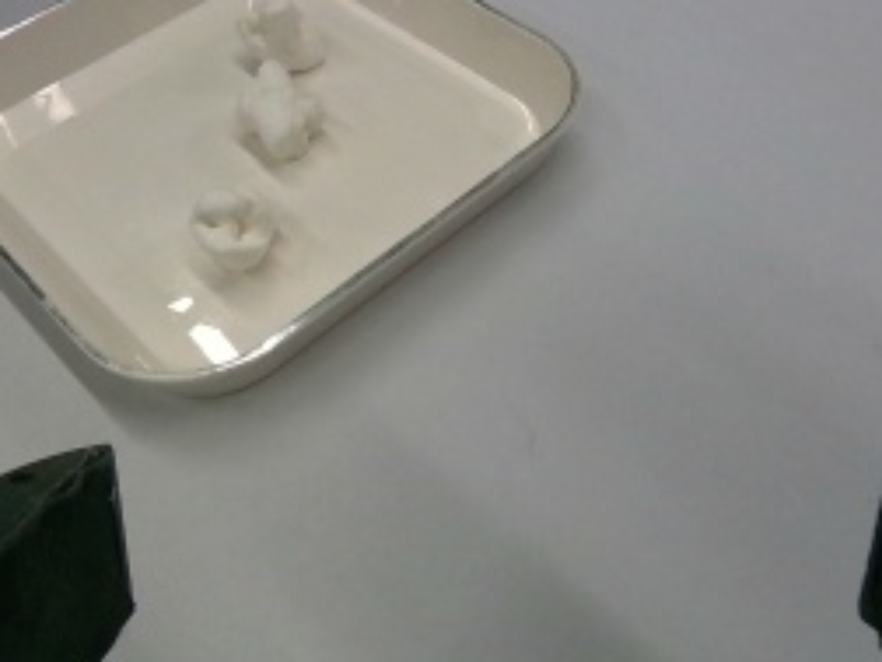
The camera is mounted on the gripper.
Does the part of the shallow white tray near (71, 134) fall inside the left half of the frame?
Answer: yes
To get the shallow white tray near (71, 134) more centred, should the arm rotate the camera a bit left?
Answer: yes
